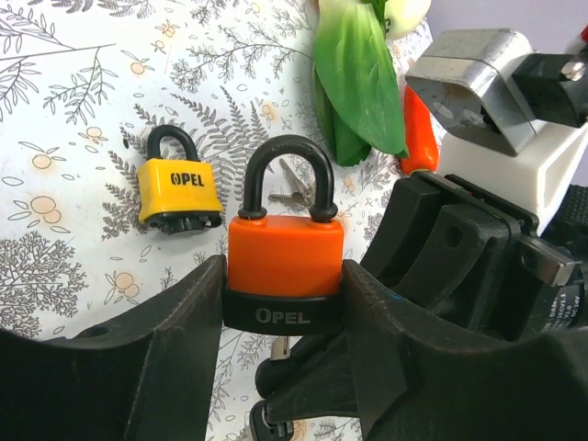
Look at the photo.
In a 1x2 grid whose cells are indexed by decreasing x, which cell contains the padlock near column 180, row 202, column 1 or column 0?
column 1
With depth measured from the camera, does `depth(the black shackle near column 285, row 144) < depth(the padlock)` hold?
yes
Hooking the padlock and towing it rightward across the picture would take it which way, toward the centre or away from the centre?
toward the centre
Judging sizes from this photo as if everything were the same distance away, would you underestimate or overestimate the size of the padlock relative to the black shackle?
underestimate
